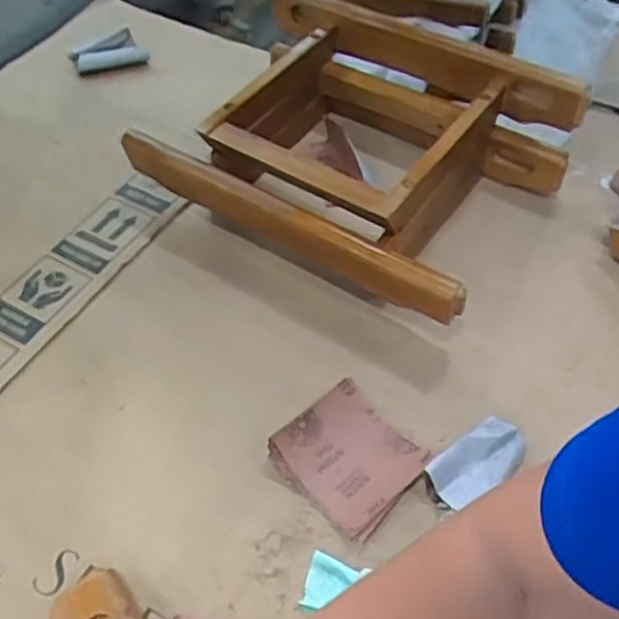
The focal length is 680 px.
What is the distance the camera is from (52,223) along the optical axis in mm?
971

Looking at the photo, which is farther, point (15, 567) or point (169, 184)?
point (169, 184)

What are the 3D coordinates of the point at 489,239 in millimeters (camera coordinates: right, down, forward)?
(229, -88, 855)

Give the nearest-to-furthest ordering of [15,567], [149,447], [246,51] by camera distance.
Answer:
[15,567]
[149,447]
[246,51]

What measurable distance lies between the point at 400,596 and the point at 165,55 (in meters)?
1.017

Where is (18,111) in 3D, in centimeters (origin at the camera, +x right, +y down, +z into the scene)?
(-49.8, -33.8, 116.6)

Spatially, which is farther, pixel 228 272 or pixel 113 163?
pixel 113 163

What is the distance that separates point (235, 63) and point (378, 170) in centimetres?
32.3

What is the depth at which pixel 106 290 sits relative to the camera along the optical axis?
886mm

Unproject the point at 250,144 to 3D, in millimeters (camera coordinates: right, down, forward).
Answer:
(-73, -202, 831)

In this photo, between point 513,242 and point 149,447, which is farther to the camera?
point 513,242

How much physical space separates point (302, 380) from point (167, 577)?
25.2 cm

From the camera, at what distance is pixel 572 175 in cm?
91.1

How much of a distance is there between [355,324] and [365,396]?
11.1cm

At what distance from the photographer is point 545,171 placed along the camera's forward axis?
868 mm

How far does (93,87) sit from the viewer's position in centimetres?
120.4

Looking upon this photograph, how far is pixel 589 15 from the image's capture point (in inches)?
64.21

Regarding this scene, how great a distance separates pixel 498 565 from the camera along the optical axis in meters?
0.364

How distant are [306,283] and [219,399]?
0.197m

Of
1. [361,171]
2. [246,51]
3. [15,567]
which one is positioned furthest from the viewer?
[246,51]

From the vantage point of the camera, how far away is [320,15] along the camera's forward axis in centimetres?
100.2

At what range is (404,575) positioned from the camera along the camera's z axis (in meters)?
0.397

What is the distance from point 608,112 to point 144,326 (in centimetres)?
117.7
